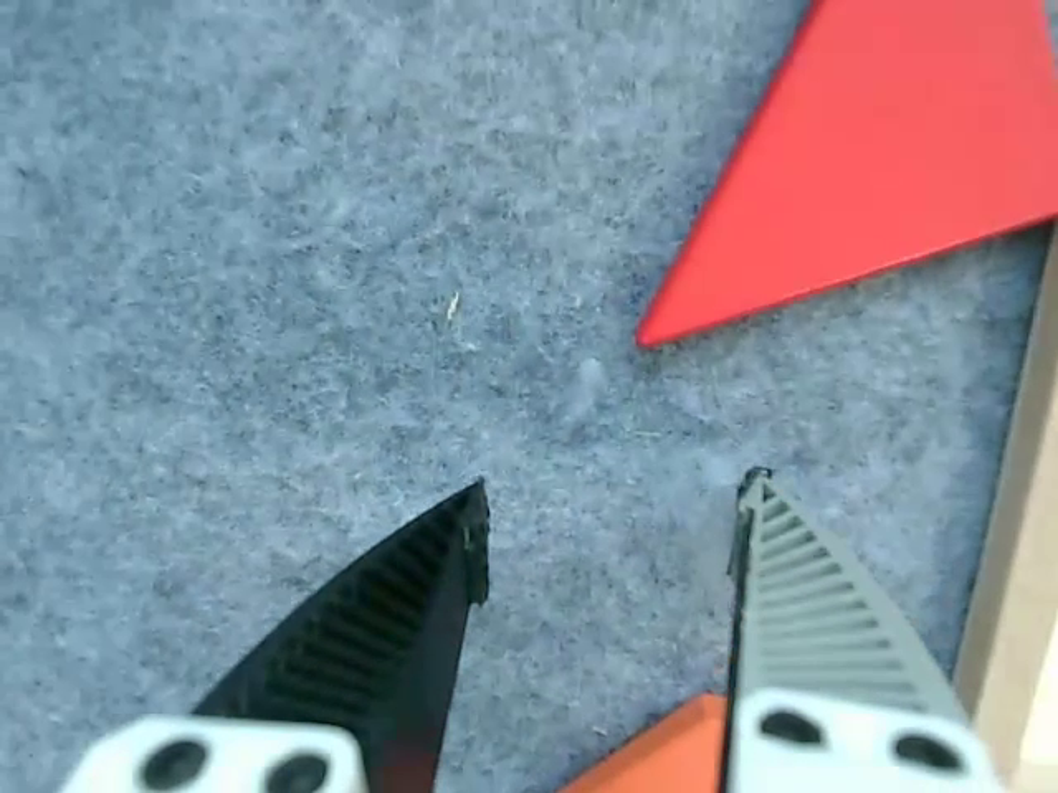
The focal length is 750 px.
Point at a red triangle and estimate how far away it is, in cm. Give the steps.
Pixel: (898, 144)
Edges: (797, 40), (872, 272)
Size in the image = sqrt((872 - 797)^2 + (272 - 40)^2) = 244 px
Actual size ≈ 3.5 cm
Distance from the camera = focal length * actual size / size in the image = 750 * 3.5 / 244 = 10.8 cm
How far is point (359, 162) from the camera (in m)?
0.124
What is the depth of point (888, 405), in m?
0.127
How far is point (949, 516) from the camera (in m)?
0.131
